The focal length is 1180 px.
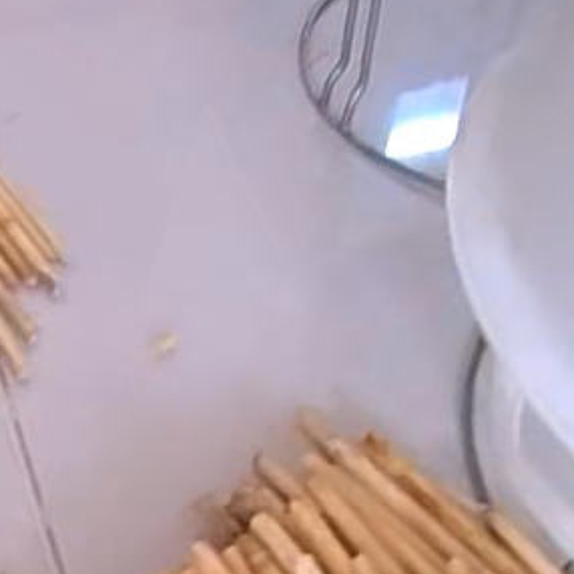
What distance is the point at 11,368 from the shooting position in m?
0.67

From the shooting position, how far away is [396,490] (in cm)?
61.1

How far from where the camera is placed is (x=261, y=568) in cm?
52.6

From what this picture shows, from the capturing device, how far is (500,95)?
0.58 meters

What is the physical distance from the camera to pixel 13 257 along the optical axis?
0.74 meters

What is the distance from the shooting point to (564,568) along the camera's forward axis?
572 millimetres

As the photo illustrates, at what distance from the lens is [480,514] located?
59.7cm

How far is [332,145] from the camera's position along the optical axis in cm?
278.5
